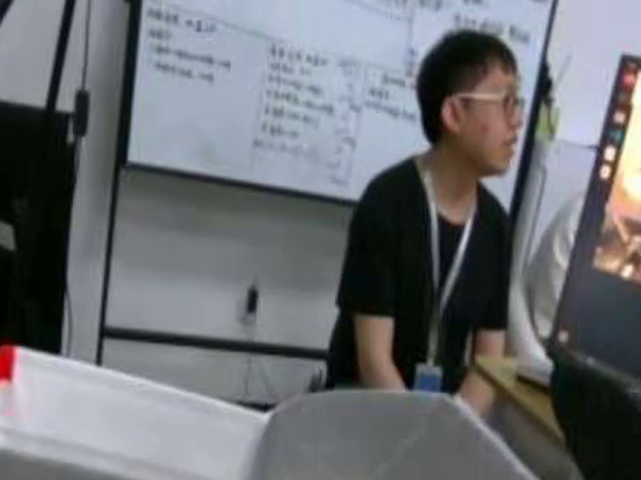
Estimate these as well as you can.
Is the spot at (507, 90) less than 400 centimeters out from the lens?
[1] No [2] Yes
[2]
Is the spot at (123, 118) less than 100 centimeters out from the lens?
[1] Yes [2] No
[2]
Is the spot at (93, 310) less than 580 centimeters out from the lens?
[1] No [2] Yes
[2]
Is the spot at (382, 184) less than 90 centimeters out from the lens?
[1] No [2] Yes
[1]
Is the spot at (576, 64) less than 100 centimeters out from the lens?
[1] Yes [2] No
[2]
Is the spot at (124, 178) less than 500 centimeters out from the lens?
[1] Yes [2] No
[1]
